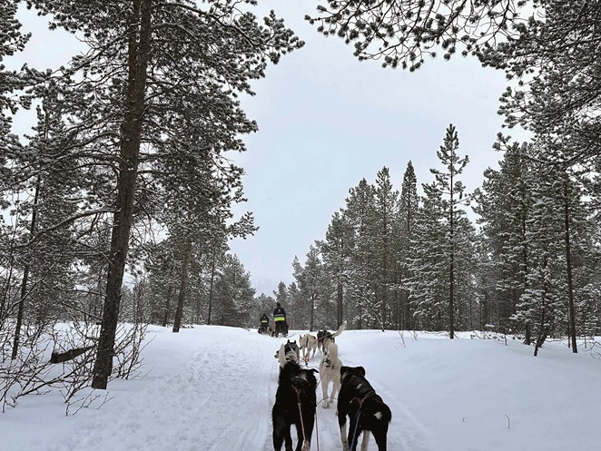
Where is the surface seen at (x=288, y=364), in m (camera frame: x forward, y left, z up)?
(5.31, 0.16, -2.01)

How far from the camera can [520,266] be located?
871 inches

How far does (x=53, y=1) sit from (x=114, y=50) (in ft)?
4.06

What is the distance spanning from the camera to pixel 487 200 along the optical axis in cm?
2850

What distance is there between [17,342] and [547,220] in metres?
20.5

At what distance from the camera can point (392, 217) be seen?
37.4 m

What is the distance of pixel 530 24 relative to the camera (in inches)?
211

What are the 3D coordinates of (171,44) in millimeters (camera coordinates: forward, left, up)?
(8232, 2649, 3761)

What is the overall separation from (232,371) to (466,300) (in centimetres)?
3575

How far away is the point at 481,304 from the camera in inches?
1848

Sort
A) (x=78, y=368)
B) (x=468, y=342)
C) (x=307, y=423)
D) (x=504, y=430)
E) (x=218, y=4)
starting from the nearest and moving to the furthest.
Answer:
(x=307, y=423)
(x=504, y=430)
(x=78, y=368)
(x=218, y=4)
(x=468, y=342)

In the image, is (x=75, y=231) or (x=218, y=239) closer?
(x=75, y=231)

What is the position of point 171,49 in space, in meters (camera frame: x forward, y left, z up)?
(8.81, 2.84, 3.90)

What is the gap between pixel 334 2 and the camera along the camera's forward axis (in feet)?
13.9

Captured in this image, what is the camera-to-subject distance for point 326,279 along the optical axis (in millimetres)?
48246

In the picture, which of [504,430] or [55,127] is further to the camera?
[55,127]

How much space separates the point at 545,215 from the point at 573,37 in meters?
13.8

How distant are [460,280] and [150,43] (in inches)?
1190

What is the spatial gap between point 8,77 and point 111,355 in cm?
538

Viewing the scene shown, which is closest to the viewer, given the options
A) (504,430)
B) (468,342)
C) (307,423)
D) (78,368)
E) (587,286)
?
(307,423)

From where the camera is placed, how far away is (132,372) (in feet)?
29.7

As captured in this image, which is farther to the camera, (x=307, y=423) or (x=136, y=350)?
(x=136, y=350)

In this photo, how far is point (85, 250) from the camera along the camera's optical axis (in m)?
8.64
